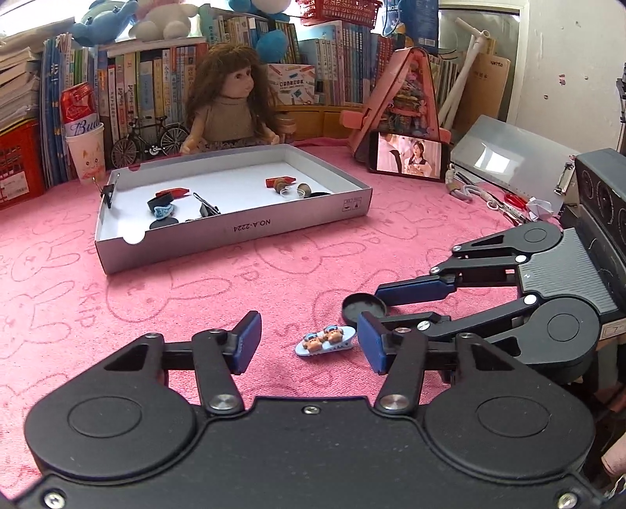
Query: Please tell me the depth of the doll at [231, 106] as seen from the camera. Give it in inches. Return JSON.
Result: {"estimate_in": 18.5}
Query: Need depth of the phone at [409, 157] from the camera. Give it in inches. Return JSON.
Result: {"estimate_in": 19.9}
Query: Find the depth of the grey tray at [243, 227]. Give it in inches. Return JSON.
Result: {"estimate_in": 10.7}
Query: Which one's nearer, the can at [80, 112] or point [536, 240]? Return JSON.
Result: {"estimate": "point [536, 240]"}
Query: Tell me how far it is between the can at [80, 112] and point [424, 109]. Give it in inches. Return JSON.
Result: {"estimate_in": 24.7}
